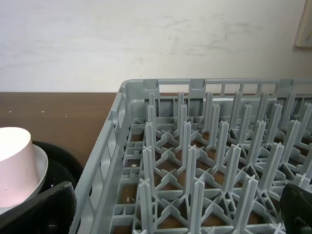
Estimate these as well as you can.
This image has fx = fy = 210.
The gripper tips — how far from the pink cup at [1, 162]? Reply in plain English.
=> That's about 9.3 in.
